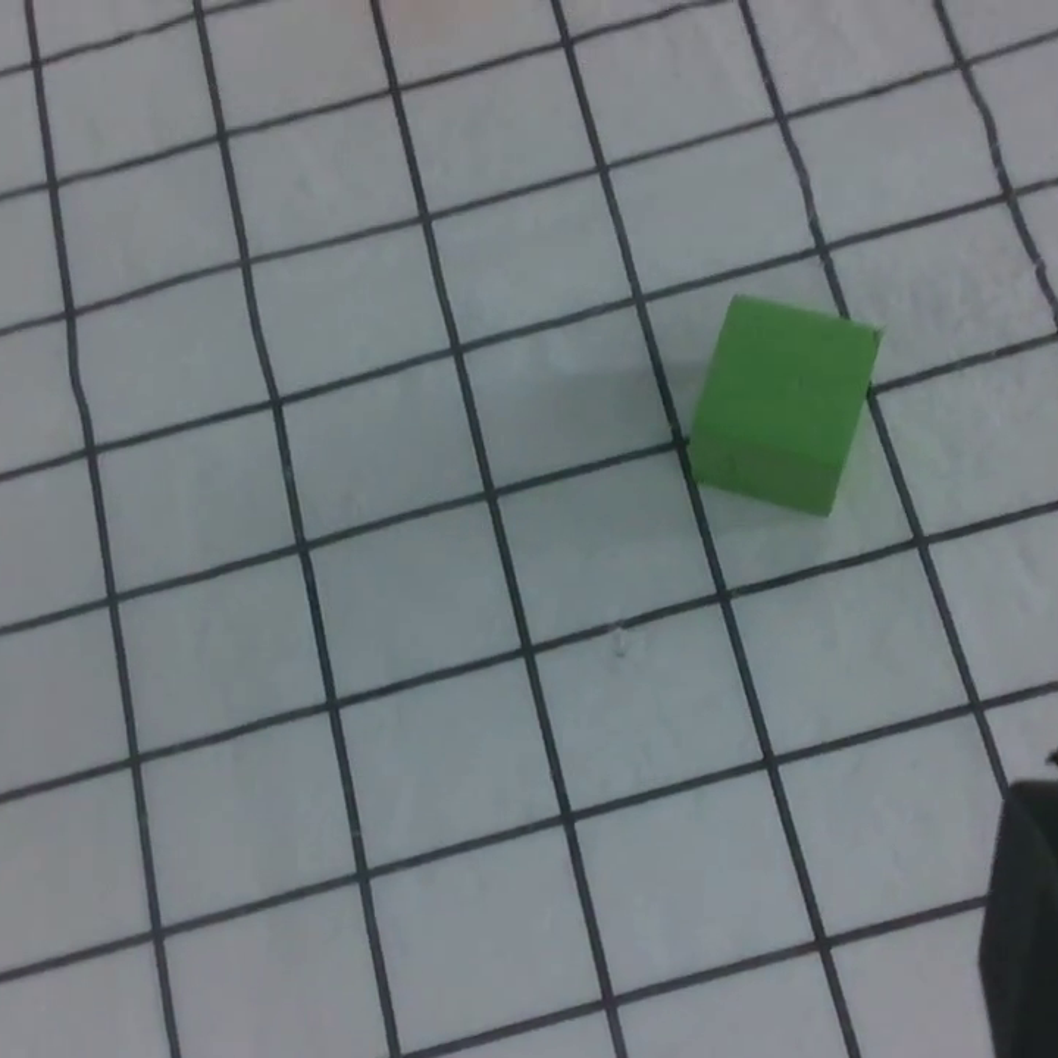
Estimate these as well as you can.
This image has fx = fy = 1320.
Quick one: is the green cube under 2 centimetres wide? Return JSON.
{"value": false}
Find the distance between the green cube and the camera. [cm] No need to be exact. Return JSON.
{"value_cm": 29}
